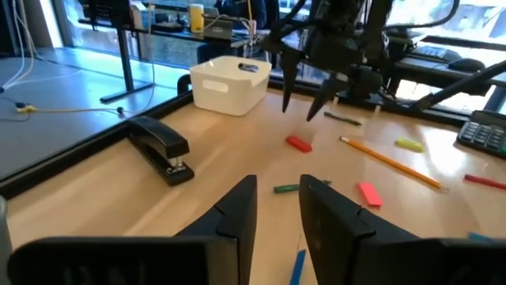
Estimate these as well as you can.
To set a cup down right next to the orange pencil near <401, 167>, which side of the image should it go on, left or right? right
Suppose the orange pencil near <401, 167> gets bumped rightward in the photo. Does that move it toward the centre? no
